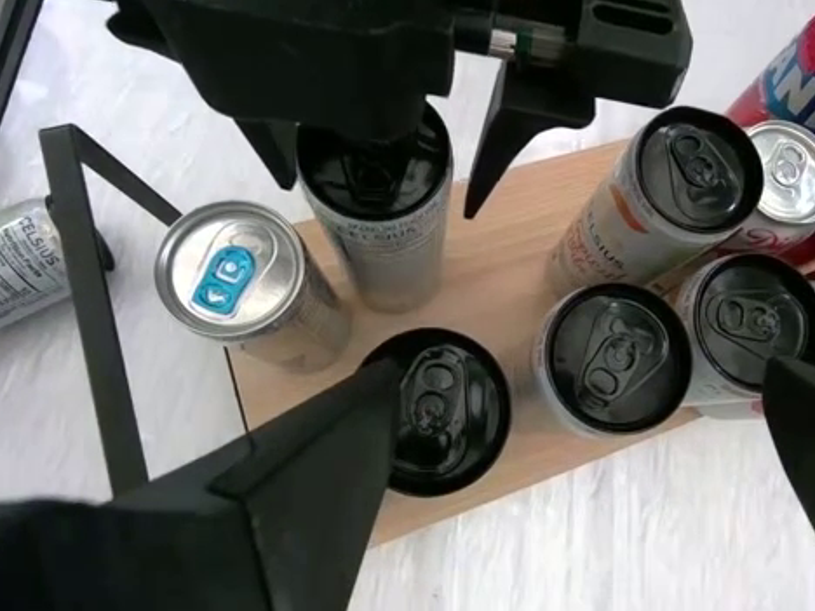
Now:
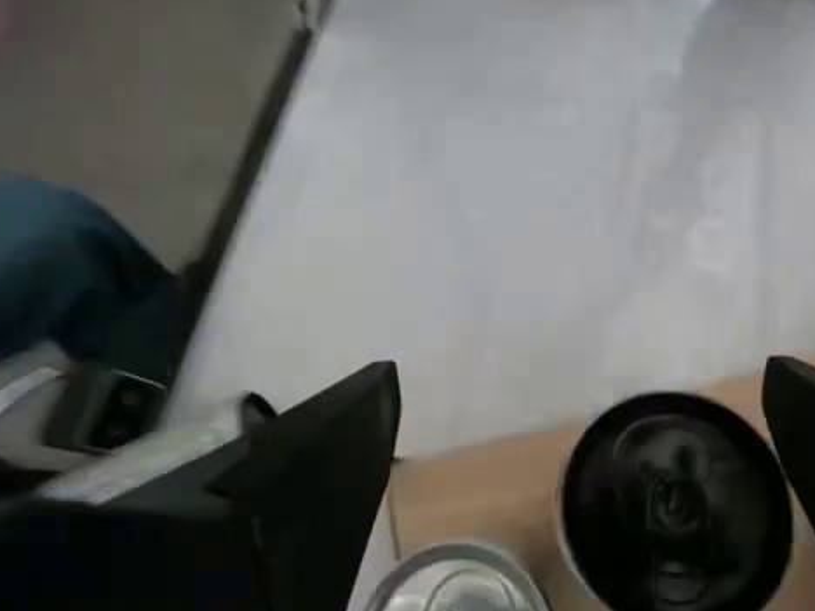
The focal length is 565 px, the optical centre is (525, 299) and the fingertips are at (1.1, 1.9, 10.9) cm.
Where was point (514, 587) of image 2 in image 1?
[283, 238]
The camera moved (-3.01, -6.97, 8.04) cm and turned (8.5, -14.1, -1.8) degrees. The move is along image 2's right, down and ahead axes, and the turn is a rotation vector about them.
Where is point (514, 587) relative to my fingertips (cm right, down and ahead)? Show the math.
Match in image 1: (283, 238)
Lens distortion: small
Without the rotation = (283, 238) rotated by (-8.5, 14.1, 1.8) degrees = (436, 319)
Disparity in y = 319 - 587 = -268 px
Pixels from centre = 319 - 299 = 20 px
Depth = (focal length · move down - pixels from centre · move ahead) / disparity = (565 · (-6.97) - 20 · 8.04) / (-268) = (-3938.05 - 160.8) / (-268) = -4098.85 / (-268) = 15.3 cm
Right of the camera = (x - centre x) · depth / focal length = (514 - 525) · 15.3 / 565 = -0.3 cm
Down from the camera = (y - centre y) · depth / focal length = (587 - 299) · 15.3 / 565 = 7.8 cm
From the fingertips = (right, down, depth) - fingertips = (-0.3, 7.8, 15.3) - (1.1, 1.9, 10.9) = (-1.4, 5.9, 4.4) cm
Would the fingertips close on that exact spot? no
